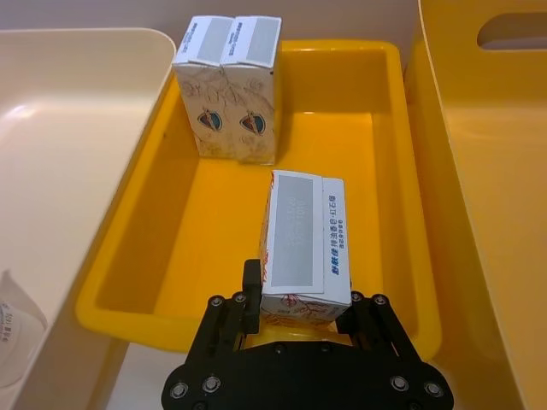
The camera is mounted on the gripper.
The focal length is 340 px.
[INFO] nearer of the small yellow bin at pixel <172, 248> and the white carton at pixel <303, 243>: the white carton
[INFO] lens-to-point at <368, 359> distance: 11.7cm
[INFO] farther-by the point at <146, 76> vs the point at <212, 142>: 4.9cm
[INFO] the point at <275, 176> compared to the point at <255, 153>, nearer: the point at <275, 176>
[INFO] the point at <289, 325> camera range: 15.8cm
